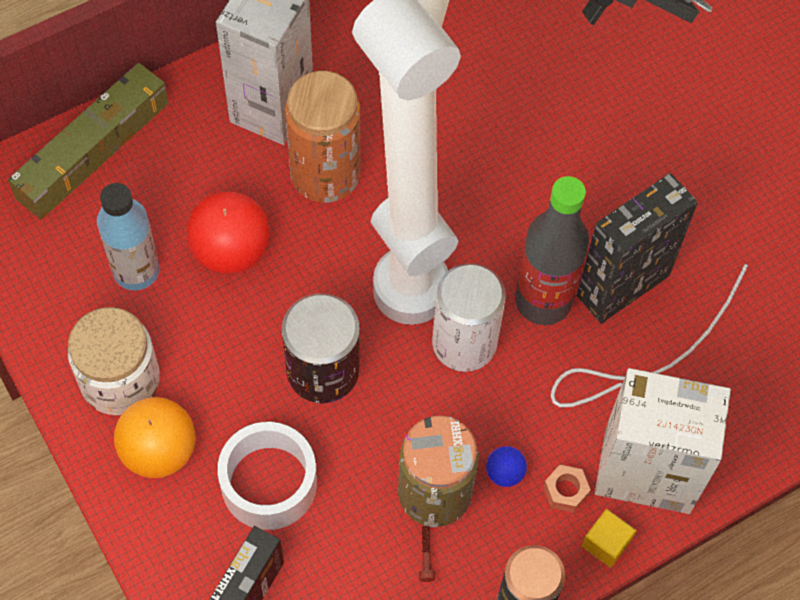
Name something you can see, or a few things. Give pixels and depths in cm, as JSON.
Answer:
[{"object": "nut", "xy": [568, 476], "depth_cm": 161.6}]

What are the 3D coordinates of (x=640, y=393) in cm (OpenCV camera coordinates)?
(21.9, 8.5, 149.7)

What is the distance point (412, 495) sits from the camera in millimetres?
1539

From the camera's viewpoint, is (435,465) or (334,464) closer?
(435,465)

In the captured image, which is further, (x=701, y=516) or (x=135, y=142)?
(x=135, y=142)

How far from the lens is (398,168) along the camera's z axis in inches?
56.28

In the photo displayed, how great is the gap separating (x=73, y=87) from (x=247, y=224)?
10.73 inches

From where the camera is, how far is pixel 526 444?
5.387 feet

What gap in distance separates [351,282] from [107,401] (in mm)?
283

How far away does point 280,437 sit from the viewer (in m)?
1.60

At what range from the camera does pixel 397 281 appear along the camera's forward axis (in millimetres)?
1651

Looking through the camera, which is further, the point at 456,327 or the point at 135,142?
the point at 135,142

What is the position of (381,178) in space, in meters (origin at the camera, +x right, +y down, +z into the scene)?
(-0.020, -0.130, 1.768)

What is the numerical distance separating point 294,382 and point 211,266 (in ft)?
0.50

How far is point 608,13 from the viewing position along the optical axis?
1.87 metres

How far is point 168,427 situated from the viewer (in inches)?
61.74

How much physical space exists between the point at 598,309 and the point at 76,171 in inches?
22.21

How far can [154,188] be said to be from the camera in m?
1.76
